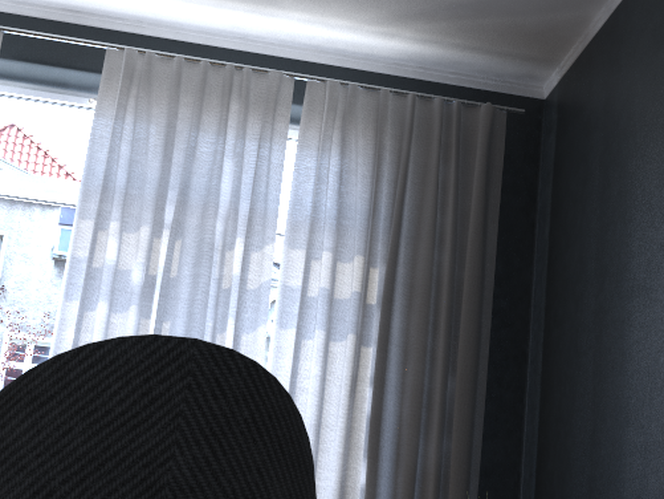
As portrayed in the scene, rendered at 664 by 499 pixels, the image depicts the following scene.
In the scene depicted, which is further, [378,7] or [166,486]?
[378,7]

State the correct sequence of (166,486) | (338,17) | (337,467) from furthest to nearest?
1. (338,17)
2. (337,467)
3. (166,486)

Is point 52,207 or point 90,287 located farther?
point 52,207

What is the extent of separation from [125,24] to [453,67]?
5.04 ft

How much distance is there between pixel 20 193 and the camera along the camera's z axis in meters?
5.36

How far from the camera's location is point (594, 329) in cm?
446

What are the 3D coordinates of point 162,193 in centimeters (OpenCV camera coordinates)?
(-72, -24, 503)

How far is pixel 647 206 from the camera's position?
408 centimetres

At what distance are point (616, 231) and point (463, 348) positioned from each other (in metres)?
0.96

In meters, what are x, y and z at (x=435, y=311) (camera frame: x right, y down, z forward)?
(0.45, 0.27, 5.09)

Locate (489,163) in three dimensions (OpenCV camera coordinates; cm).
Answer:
(71, -39, 531)

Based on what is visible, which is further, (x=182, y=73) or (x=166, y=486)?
(x=182, y=73)

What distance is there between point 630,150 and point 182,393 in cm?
327

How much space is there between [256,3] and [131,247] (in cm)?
120

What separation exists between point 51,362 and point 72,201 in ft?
13.5

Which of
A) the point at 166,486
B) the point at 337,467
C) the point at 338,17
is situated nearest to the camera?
the point at 166,486

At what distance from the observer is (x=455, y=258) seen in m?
5.13

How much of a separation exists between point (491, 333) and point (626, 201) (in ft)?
3.88

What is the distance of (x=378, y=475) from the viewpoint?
4825 millimetres

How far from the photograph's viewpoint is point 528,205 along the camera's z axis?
5.48 metres

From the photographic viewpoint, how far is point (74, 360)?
4.51 ft

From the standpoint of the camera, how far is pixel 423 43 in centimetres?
534

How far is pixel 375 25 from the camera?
524 cm
